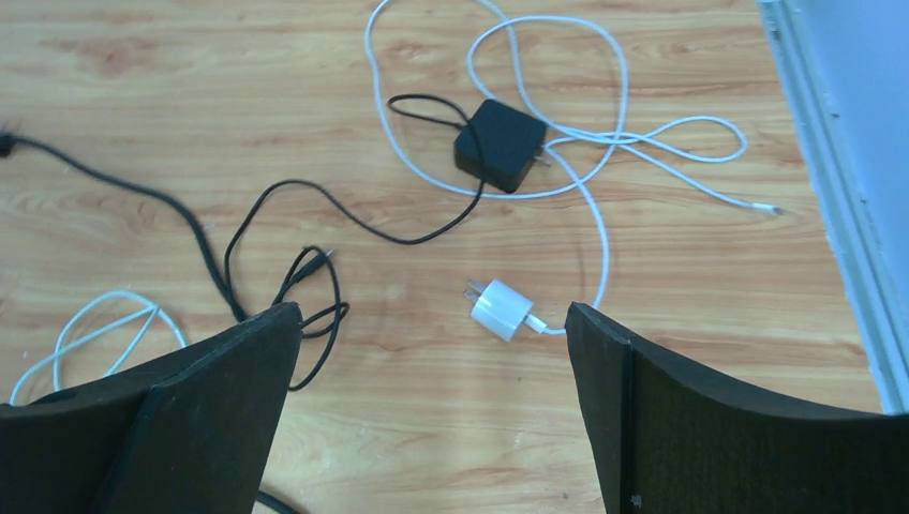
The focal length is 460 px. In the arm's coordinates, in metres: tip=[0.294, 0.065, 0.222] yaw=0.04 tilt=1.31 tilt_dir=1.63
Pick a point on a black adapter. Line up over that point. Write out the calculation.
Black adapter: at (500, 144)
Spot straight below the gripper: (456, 402)
Error right in the image ≈ 0.037 m
Error up in the image ≈ 0.204 m
Image right, in the arm's axes = (cos(yaw), sin(yaw)) = (cos(0.04), sin(0.04)) = (0.999, 0.040)
Image up, in the arm's axes = (-sin(yaw), cos(yaw)) = (-0.040, 0.999)
Move = error right × image right + error up × image up = 0.037 × (0.999, 0.040) + 0.204 × (-0.040, 0.999) = (0.029, 0.205) m
Goal = tip + move = (0.294, 0.065) + (0.029, 0.205) = (0.323, 0.270) m
Distance to move = √(0.029² + 0.205²) = 0.207 m
Lined up before the move (within 0.02 m)? 0.207 ≥ 0.02, so no
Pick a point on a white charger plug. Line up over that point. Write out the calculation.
White charger plug: at (500, 308)
Spot straight below the gripper: (456, 402)
Error right in the image ≈ 0.032 m
Error up in the image ≈ 0.059 m
Image right, in the arm's axes = (cos(yaw), sin(yaw)) = (cos(0.04), sin(0.04)) = (0.999, 0.040)
Image up, in the arm's axes = (-sin(yaw), cos(yaw)) = (-0.040, 0.999)
Move = error right × image right + error up × image up = 0.032 × (0.999, 0.040) + 0.059 × (-0.040, 0.999) = (0.030, 0.060) m
Goal = tip + move = (0.294, 0.065) + (0.030, 0.060) = (0.324, 0.125) m
Distance to move = √(0.030² + 0.060²) = 0.067 m
Lined up before the move (within 0.02 m)? 0.067 ≥ 0.02, so no
